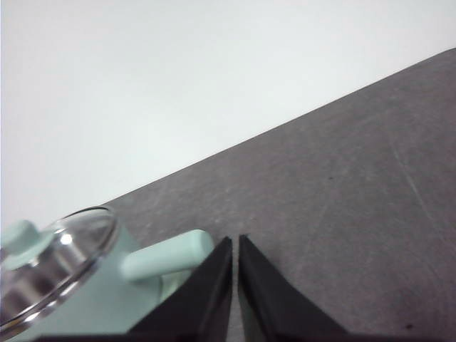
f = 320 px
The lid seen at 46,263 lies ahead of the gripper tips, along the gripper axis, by 0.14 meters.
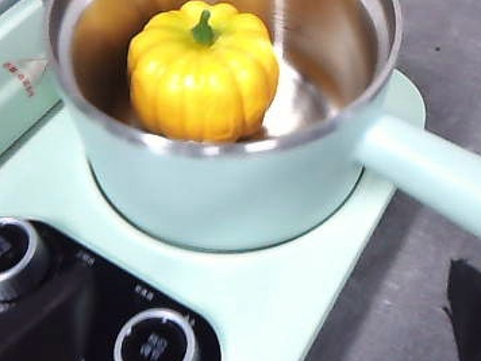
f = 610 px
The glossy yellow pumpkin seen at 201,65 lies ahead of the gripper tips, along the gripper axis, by 0.19 meters.
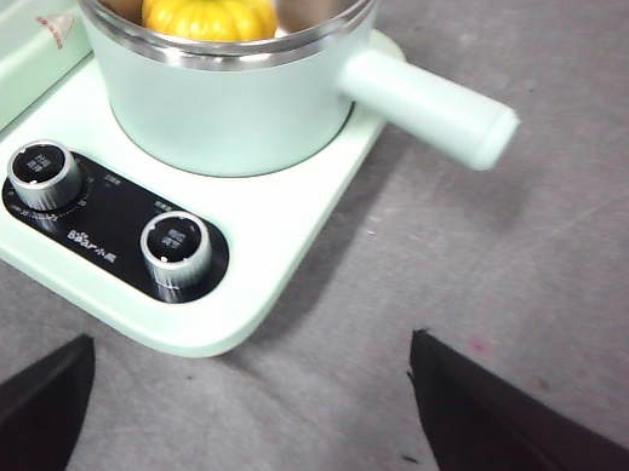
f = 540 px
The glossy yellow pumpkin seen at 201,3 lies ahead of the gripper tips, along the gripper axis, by 0.23 meters.
